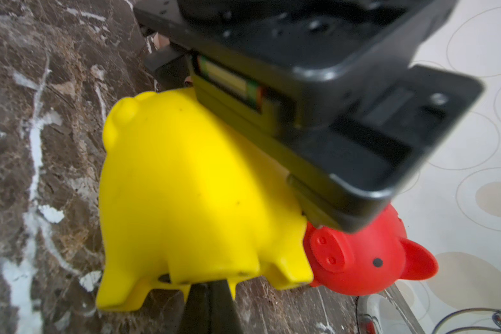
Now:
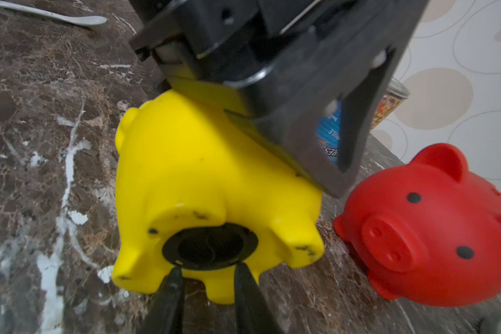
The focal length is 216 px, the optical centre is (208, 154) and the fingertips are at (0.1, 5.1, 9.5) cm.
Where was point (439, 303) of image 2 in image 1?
[347, 292]
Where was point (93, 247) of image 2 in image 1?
[73, 250]
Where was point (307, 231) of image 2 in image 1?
[306, 268]
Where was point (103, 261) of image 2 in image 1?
[85, 266]
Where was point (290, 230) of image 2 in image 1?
[294, 268]
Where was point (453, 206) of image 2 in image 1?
[377, 228]
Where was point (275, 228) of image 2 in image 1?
[280, 265]
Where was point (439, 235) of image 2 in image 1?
[364, 249]
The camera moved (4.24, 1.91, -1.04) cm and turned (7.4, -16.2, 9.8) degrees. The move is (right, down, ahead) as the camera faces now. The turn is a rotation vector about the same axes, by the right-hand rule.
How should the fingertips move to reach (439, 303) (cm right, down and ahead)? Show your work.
Same point in image 1: (347, 292)
Lens distortion: small
Corrected for the turn = (347, 292) rotated by (-7.4, 16.2, -9.8) degrees = (521, 346)
Parallax in x = 521 - 439 = 82 px
Pixels from centre = 521 - 208 = 313 px
Depth = (focal length * move right - pixels from centre * move ahead) / parallax = (216 * 4.24 - 313 * (-1.04)) / 82 = (915.84 - (-325.52)) / 82 = 1241.36 / 82 = 15.1 cm
Right of the camera ~ 16.3 cm
Down from the camera ~ 9.8 cm
Offset = (right, down, depth) - fingertips = (16.3, 9.8, 15.1) - (0.1, 5.1, 9.5) = (16.2, 4.7, 5.6) cm
Between the fingers? no
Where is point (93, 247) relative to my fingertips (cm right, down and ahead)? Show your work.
Same point in image 1: (73, 250)
Lens distortion: small
Corrected for the turn = (73, 250) rotated by (-7.4, 16.2, -9.8) degrees = (159, 288)
Parallax in x = 159 - 93 = 66 px
Pixels from centre = 159 - 208 = -49 px
Depth = (focal length * move right - pixels from centre * move ahead) / parallax = (216 * 4.24 - (-49) * (-1.04)) / 66 = (915.84 - 50.96) / 66 = 864.88 / 66 = 13.1 cm
Right of the camera ~ -7.0 cm
Down from the camera ~ 5.3 cm
Offset = (right, down, depth) - fingertips = (-7.0, 5.3, 13.1) - (0.1, 5.1, 9.5) = (-7.1, 0.2, 3.6) cm
Between the fingers? no
